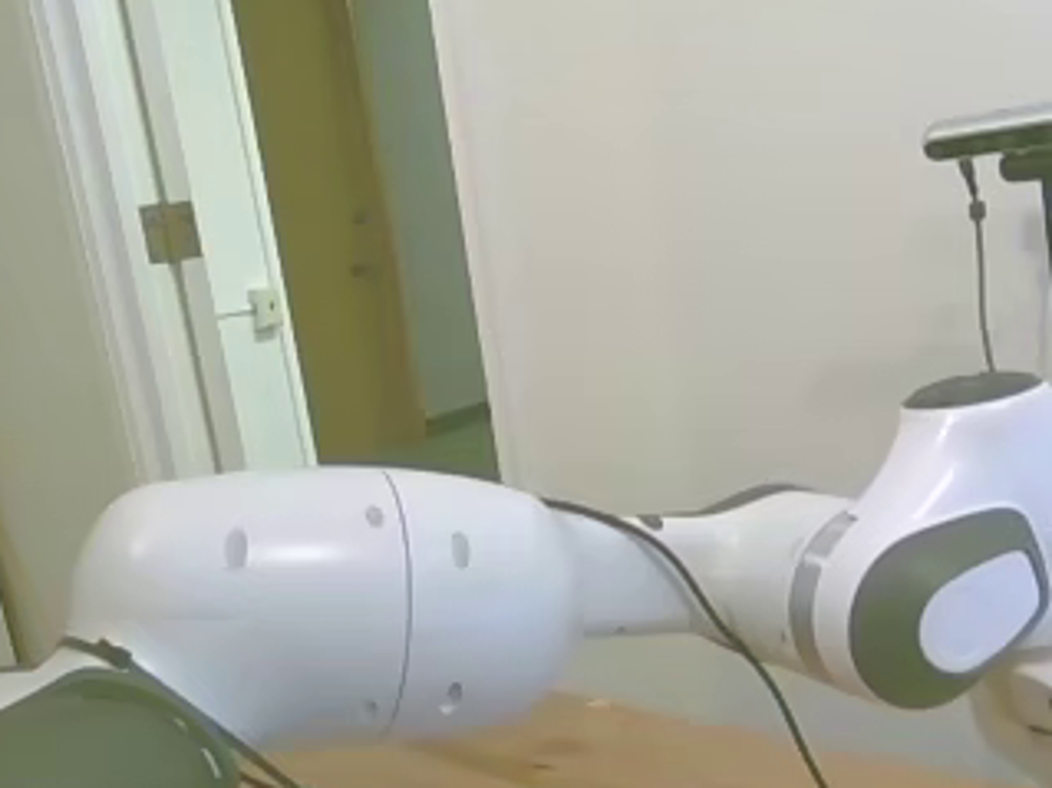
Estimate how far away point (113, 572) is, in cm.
44.6
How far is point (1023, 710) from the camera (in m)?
0.657
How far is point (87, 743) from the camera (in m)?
0.397
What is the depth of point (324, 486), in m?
0.483
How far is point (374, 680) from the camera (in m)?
0.471
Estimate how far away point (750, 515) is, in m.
0.679
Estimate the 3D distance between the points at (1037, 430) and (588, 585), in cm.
22.3
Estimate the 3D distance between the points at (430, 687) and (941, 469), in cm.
26.9
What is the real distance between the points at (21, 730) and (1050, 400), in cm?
46.6
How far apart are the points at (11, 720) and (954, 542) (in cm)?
39.1
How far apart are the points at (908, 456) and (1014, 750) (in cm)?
23.7
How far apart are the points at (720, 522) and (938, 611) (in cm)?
13.9
